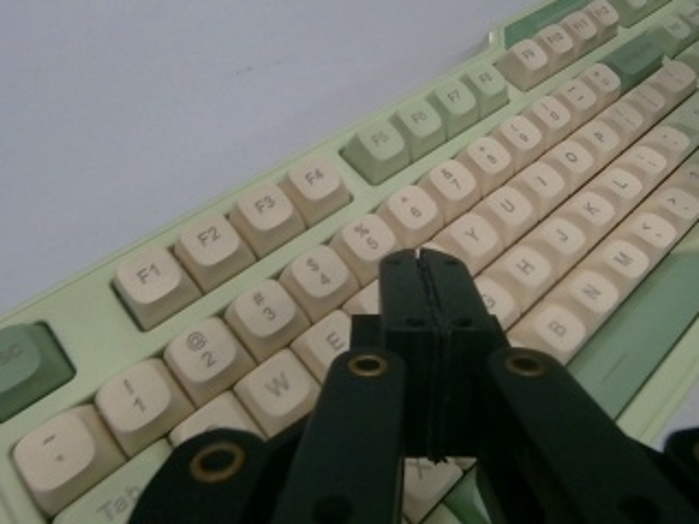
(1) Is the spot at (x=387, y=184) less than 12 cm out from the lens? Write 1 for yes and 0 for no.
Solution: 0
(2) How far is the spot at (x=228, y=407) from where the picture was taken? Roughly is fine.
Solution: The camera is 12 cm from the spot at (x=228, y=407).
(3) Range to the spot at (x=529, y=267)? Roughly is fine.
Solution: The camera is 15 cm from the spot at (x=529, y=267).
(4) Which one is more distant from the lens: the spot at (x=153, y=293) or the spot at (x=381, y=378)?
Solution: Farther: the spot at (x=153, y=293)
(5) Need depth of the spot at (x=645, y=439) from the camera. Roughly is fine.
Solution: 13 cm or so.
